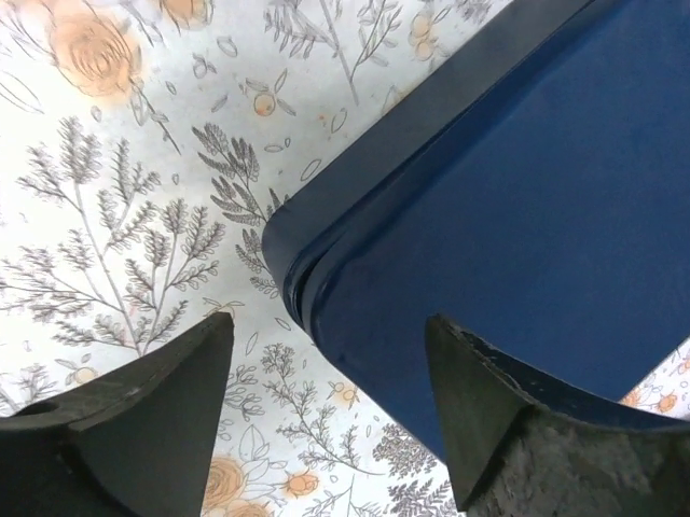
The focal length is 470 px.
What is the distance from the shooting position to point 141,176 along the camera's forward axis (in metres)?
0.188

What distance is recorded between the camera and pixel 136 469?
76 millimetres

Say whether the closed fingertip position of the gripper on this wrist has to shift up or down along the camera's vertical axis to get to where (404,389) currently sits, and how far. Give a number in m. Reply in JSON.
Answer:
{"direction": "down", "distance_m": 0.032}

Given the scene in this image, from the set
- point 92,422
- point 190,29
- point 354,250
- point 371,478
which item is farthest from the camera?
point 371,478

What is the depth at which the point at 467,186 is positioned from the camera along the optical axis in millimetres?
162

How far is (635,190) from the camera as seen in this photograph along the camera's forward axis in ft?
0.636

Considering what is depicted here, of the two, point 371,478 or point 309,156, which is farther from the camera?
point 371,478

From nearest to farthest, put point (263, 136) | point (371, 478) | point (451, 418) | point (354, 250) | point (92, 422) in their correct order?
point (92, 422) < point (451, 418) < point (354, 250) < point (263, 136) < point (371, 478)

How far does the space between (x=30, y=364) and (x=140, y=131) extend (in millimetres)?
115

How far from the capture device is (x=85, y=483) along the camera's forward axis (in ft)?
0.198

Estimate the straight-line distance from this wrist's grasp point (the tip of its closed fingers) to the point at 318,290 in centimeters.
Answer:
1.2

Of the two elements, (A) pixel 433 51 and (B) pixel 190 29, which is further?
(A) pixel 433 51

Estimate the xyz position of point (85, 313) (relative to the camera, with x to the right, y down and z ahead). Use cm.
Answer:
(-11.4, 2.5, 20.1)

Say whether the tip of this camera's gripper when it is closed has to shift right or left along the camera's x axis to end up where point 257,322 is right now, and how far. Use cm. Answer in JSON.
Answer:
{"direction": "left", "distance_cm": 3.8}

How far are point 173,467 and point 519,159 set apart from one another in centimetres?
14.4

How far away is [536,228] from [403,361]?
7.2cm

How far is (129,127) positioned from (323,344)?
0.373 feet

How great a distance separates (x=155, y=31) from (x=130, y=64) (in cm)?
1.5

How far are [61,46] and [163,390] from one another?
14.4 centimetres

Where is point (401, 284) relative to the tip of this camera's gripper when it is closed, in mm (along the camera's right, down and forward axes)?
(25, -11, 17)

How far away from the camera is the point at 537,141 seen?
167mm

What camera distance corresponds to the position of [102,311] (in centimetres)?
20.3

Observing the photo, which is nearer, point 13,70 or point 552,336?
point 13,70

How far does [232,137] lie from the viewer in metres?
0.195

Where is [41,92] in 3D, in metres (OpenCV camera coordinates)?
(-0.111, -0.061, 0.167)

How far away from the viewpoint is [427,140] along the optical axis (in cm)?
16.2

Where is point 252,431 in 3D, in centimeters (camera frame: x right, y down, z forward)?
(-5.1, 9.5, 25.4)
